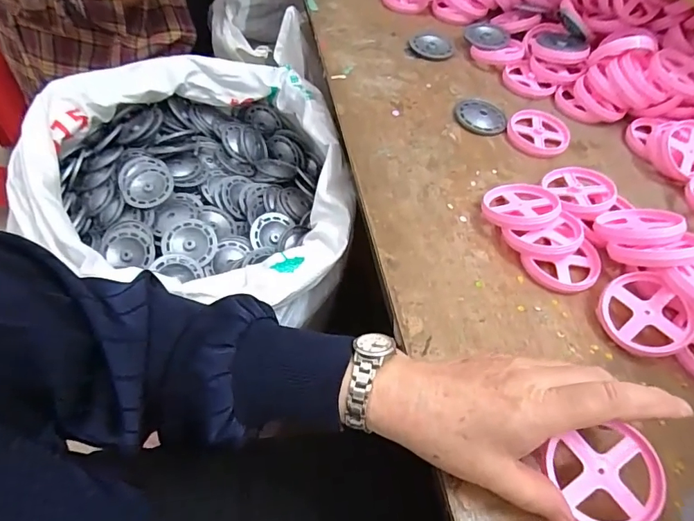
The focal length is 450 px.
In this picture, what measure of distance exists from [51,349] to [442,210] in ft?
1.030

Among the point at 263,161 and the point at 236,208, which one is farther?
the point at 263,161

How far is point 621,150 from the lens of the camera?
0.484 meters

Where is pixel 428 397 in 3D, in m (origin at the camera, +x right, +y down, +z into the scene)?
(0.046, 0.078, 0.256)

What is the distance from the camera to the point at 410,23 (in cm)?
61.9

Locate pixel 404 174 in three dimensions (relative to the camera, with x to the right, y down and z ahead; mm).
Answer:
(55, -83, 435)

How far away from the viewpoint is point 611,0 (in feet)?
1.717

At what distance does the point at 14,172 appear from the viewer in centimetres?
46.9

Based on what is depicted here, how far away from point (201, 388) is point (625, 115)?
52.9 cm

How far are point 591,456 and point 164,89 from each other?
23.06 inches

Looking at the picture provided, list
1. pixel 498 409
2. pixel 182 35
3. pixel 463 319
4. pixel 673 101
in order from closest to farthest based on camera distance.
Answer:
pixel 498 409
pixel 463 319
pixel 673 101
pixel 182 35

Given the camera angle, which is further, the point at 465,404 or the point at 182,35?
the point at 182,35

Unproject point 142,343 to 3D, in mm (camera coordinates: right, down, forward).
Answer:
(-131, 53, 288)

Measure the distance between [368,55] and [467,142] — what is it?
6.94 inches

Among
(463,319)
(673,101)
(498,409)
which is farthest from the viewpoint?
(673,101)

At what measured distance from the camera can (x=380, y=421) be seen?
261 millimetres

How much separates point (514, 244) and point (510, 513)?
0.205 metres

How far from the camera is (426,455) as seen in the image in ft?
0.825

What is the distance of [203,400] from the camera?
0.907 feet

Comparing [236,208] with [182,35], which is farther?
[182,35]

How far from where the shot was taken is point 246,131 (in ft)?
2.075

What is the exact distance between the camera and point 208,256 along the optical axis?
19.43 inches

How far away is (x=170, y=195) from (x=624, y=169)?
50.6cm
